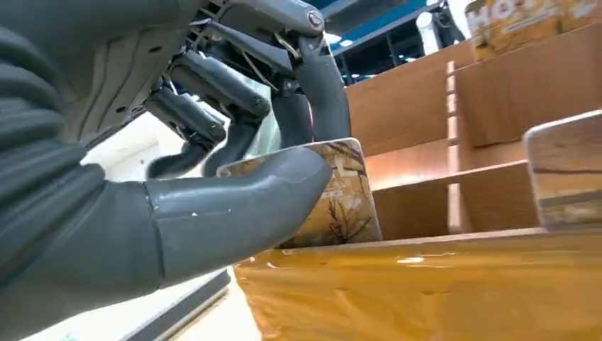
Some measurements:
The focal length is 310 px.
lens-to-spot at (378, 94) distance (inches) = 10.2
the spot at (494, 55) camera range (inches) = 7.3
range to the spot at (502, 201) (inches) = 4.7
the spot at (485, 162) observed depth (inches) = 7.6
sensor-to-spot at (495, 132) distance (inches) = 8.0
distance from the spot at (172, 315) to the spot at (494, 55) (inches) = 11.1
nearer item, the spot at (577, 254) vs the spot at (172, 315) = spot at (577, 254)
